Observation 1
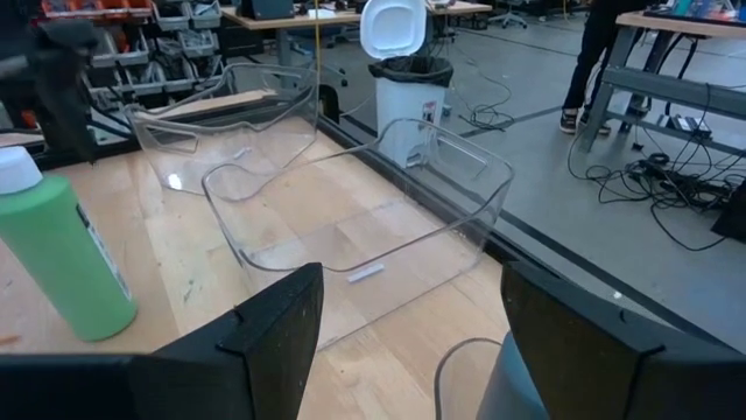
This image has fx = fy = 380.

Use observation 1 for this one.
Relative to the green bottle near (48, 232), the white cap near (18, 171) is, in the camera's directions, 0.9 cm to the left, 4.0 cm up and 1.1 cm back.
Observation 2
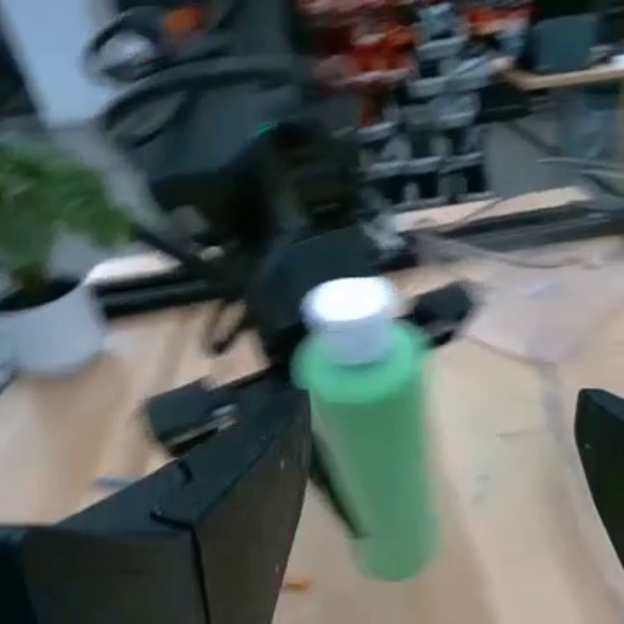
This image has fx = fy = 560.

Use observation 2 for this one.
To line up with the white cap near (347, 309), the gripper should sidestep left.
